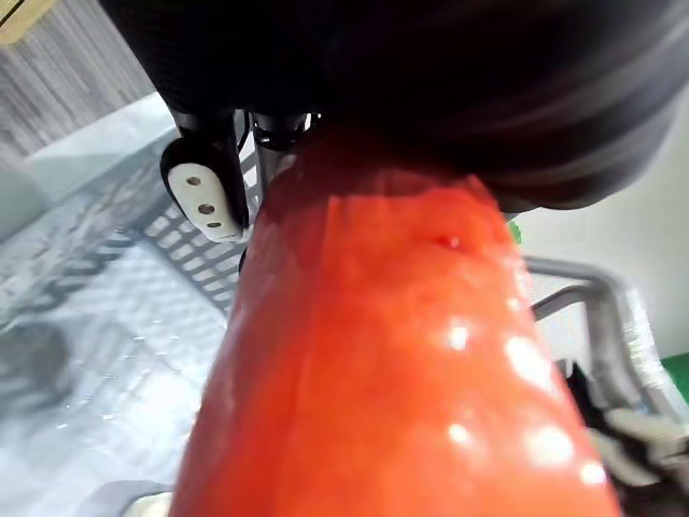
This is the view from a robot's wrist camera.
the carrot at x=399, y=357 depth value = 57 mm
farthest of the surface at x=533, y=120 and the surface at x=585, y=205 = the surface at x=585, y=205
the surface at x=421, y=176 depth from viewpoint = 77 mm
sensor-to-surface at x=323, y=226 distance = 70 mm
est. distance the carrot at x=399, y=357 to the surface at x=533, y=120 = 51 mm
